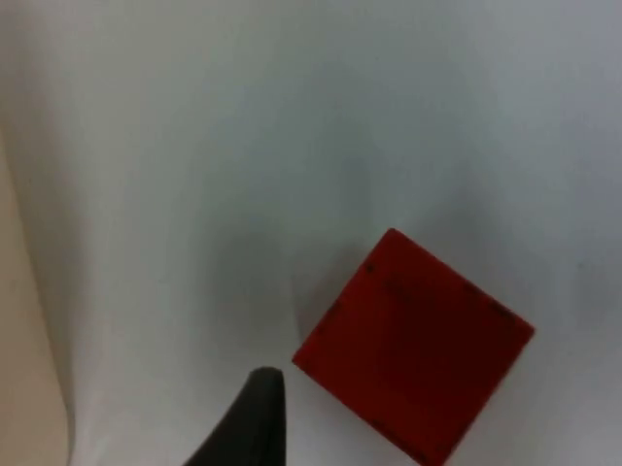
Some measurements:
what is distance between the surface at [63, 95] and the surface at [525, 337]
Round it. Tell me briefly.
Around 19cm, point to point.

Could you tell me how far apart the surface at [504, 140] and the surface at [340, 353] really are? Round it. Tell me briefly.
Close to 11cm.

Tell me the distance from the viewpoint to the surface at [63, 95]. Round it. Answer in a sentence.
That's 24cm.

